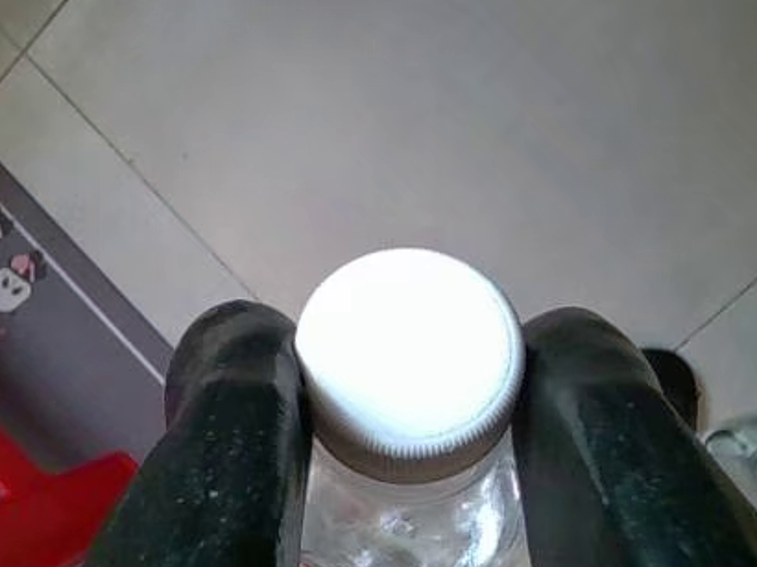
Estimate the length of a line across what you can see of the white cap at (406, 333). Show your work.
Actual size ≈ 2.9 cm
Opposite edges: (387, 252), (442, 478)
Apparent size = √((442 − 387)² + (478 − 252)²) = 233 px
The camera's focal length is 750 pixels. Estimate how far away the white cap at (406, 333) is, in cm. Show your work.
Distance from the camera = focal length × actual size ÷ apparent size = 750 × 2.9 ÷ 233 = 9.3 cm
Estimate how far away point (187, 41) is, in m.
0.657
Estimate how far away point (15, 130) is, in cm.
69.3
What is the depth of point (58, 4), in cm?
67.7
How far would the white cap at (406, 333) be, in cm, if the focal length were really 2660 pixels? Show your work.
Distance from the camera = focal length × actual size ÷ apparent size = 2660 × 2.9 ÷ 233 = 33.1 cm
